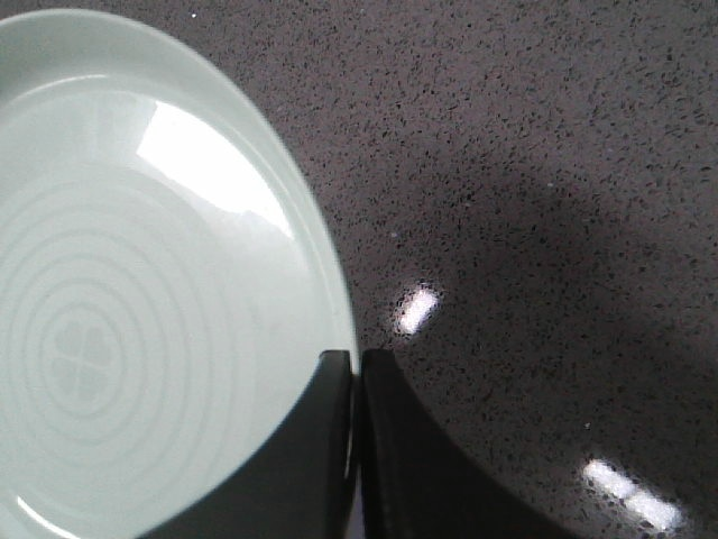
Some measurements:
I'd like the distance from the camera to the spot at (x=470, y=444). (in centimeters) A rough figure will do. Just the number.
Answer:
26
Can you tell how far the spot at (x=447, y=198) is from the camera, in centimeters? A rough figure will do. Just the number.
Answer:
29
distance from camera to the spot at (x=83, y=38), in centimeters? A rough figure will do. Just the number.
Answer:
15
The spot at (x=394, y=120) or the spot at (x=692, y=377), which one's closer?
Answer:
spot at (x=692, y=377)
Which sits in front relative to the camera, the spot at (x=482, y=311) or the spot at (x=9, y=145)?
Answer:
spot at (x=9, y=145)
